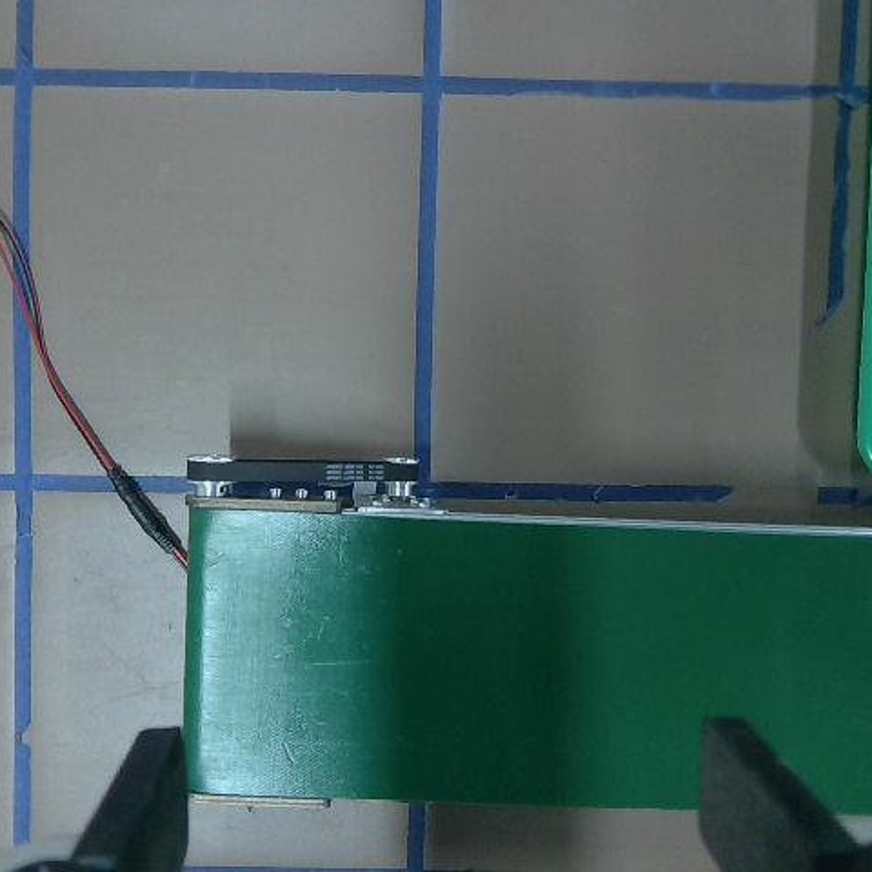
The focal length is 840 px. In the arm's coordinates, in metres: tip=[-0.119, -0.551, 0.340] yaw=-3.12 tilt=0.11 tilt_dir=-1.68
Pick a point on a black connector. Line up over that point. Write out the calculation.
Black connector: at (133, 495)
Spot straight below the gripper: (391, 550)
Error right in the picture: about -0.151 m
Error up in the picture: about 0.026 m
Picture right, in the arm's axes = (cos(yaw), sin(yaw)) = (cos(-3.12), sin(-3.12)) = (-1.000, -0.022)
Picture up, in the arm's axes = (-sin(yaw), cos(yaw)) = (0.022, -1.000)
Move = error right * picture right + error up * picture up = -0.151 * (-1.000, -0.022) + 0.026 * (0.022, -1.000) = (0.152, -0.023) m
New position = tip + move = (-0.119, -0.551) + (0.152, -0.023) = (0.033, -0.574) m
Distance to move = sqrt(0.152^2 + (-0.023)^2) = 0.154 m
Already lined up (within 0.02 m)? 0.154 >= 0.02, so no
